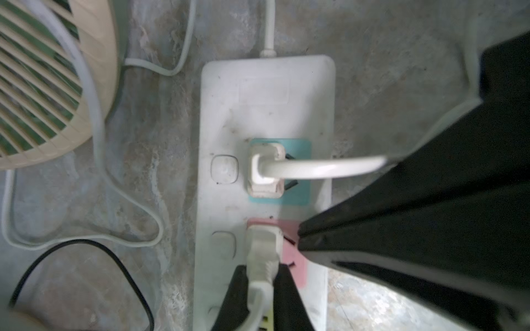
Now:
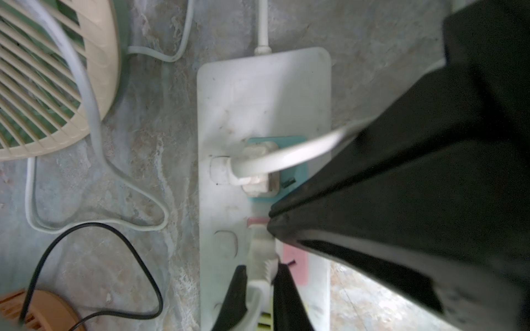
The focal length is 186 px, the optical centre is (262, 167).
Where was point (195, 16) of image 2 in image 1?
[196, 31]
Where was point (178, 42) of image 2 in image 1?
[177, 56]
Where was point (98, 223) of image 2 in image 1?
[86, 240]
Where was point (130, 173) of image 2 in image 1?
[122, 186]
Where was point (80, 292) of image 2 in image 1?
[60, 313]
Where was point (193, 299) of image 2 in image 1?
[186, 318]
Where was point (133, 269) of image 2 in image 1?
[122, 288]
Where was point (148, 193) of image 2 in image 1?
[141, 207]
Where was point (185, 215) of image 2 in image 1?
[180, 230]
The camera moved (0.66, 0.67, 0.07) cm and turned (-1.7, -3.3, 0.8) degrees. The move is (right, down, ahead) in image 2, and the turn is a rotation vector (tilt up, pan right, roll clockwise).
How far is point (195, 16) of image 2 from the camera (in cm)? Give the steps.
In image 1: (196, 31)
Lens distortion: small, but non-square pixels can throw off triangulation
Depth ≈ 13.6 cm
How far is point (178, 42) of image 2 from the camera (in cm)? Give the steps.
In image 1: (177, 56)
Lens distortion: small, but non-square pixels can throw off triangulation
Depth ≈ 13.9 cm
